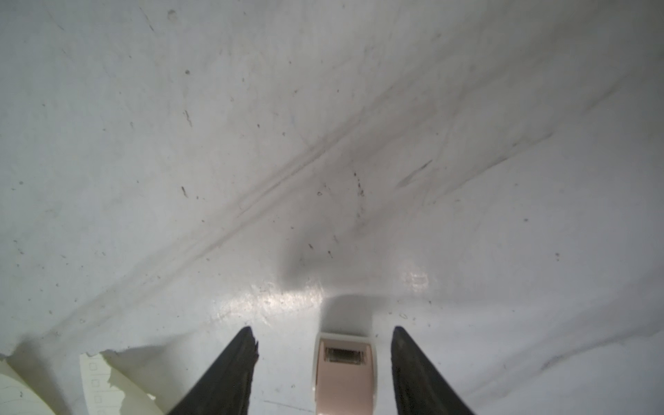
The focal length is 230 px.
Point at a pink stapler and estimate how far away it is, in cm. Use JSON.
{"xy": [343, 373], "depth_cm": 9.8}
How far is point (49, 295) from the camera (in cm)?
13.2
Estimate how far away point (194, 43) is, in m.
0.10
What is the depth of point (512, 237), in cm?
10.1
